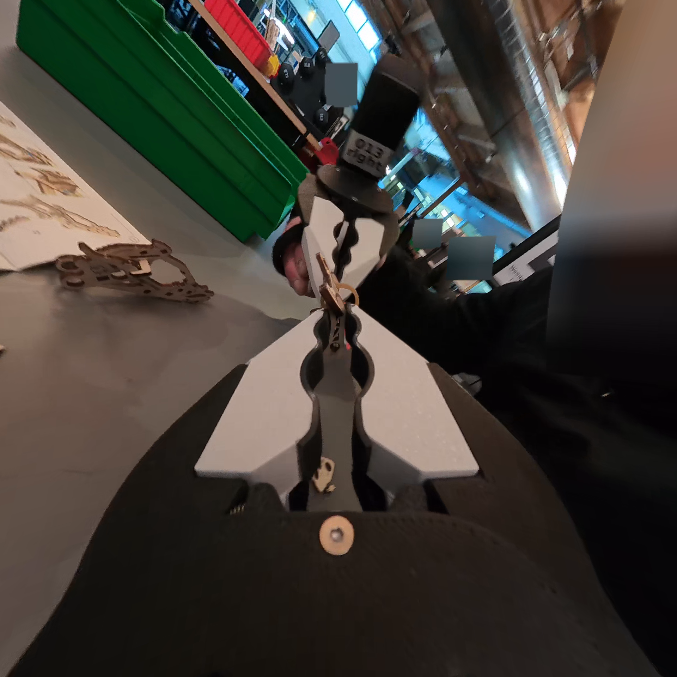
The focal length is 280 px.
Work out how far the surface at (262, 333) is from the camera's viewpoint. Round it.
about 29 cm
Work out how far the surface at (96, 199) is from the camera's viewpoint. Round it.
about 22 cm
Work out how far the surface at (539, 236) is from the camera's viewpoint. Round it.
about 65 cm
